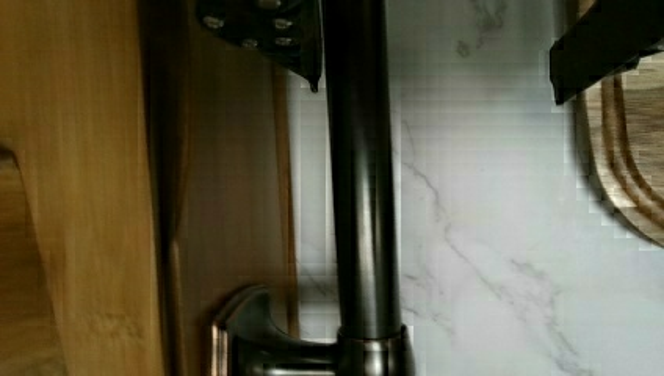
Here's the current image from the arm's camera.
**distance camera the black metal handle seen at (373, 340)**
about 15.9 centimetres

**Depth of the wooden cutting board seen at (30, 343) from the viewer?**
about 12.3 centimetres

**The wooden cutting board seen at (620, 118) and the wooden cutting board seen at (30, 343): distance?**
about 22.3 centimetres

